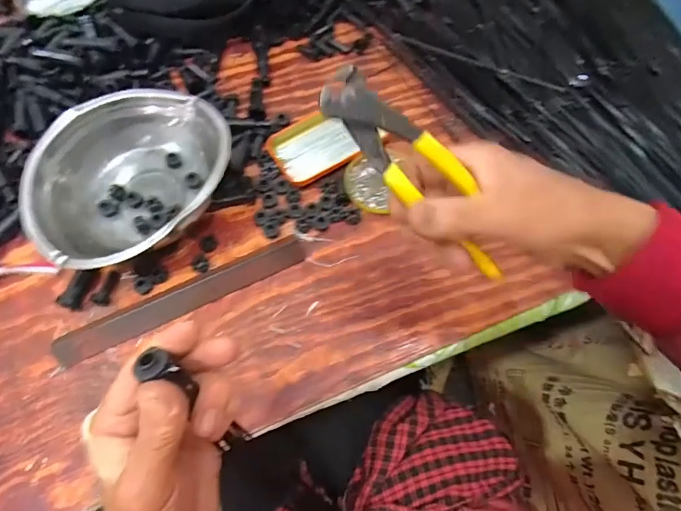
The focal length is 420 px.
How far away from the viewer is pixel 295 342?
42.8 centimetres

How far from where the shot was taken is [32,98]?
54.5 cm

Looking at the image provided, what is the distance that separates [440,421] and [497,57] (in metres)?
0.463

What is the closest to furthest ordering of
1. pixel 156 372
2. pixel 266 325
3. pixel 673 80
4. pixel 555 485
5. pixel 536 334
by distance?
1. pixel 156 372
2. pixel 266 325
3. pixel 673 80
4. pixel 555 485
5. pixel 536 334

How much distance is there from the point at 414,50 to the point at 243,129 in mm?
259

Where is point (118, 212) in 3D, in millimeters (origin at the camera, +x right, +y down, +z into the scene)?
(-249, -48, 475)

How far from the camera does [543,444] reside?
85.6cm

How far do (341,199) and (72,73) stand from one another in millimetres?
406

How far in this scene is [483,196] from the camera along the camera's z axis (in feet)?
0.816

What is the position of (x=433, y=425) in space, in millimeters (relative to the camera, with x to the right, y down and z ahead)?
(116, 211, 526)

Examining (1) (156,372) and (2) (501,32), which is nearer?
(1) (156,372)

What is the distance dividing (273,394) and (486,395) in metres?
0.795

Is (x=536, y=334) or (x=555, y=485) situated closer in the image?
(x=555, y=485)

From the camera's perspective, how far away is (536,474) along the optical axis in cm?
89.5

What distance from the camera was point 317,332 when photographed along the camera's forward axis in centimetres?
43.3

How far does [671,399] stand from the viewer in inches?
19.80

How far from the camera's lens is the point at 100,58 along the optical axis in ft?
1.783

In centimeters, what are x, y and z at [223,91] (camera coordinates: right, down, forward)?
(-15.5, -21.7, 56.1)

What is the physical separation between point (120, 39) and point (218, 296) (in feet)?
1.220

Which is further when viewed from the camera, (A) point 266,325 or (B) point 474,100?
(B) point 474,100

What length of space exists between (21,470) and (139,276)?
0.204 meters

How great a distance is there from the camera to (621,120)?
1.614 ft

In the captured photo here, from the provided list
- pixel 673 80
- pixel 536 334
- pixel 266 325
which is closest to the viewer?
pixel 266 325
